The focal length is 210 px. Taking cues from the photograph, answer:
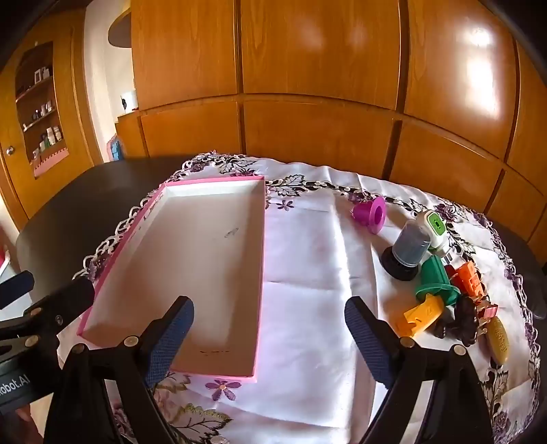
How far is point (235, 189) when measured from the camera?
0.354 m

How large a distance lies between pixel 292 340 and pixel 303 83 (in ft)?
1.621

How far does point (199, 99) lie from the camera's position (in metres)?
0.465

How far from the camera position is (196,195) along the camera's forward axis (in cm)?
36.0

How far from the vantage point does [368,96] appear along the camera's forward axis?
35.2 cm

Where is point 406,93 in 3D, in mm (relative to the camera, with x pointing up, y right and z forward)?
(328, 310, 310)

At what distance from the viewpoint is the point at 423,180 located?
16.91 inches

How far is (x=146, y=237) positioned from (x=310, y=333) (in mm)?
261

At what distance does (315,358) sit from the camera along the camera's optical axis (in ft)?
0.539

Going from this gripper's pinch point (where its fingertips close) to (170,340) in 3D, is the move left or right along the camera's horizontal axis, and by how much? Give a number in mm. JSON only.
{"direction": "left", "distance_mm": 46}

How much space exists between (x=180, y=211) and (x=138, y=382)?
1.021ft

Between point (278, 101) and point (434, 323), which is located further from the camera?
point (278, 101)

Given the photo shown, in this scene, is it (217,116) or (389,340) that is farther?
(217,116)

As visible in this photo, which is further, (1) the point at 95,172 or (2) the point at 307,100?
(1) the point at 95,172

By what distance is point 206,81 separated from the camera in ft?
1.384

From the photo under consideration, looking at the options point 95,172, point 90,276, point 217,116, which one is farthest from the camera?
point 95,172

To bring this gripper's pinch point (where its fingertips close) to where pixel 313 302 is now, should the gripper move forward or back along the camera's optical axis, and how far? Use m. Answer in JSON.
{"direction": "forward", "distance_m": 0.080}

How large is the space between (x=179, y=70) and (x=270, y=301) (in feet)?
2.043

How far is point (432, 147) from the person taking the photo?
36.6cm

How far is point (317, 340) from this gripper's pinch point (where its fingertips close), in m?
0.089

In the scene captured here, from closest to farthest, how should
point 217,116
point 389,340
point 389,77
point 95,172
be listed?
point 389,340, point 389,77, point 217,116, point 95,172

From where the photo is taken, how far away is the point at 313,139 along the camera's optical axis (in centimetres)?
46.8

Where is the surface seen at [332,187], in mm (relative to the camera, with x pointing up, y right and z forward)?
(98, 123, 383)

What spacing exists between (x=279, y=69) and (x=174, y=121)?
0.350m

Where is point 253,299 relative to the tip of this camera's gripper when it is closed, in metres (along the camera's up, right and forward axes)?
(-0.025, -0.017, 0.080)

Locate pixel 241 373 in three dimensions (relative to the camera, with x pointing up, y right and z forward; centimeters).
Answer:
(-11.5, -2.3, 15.3)

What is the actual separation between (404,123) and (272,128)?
329 millimetres
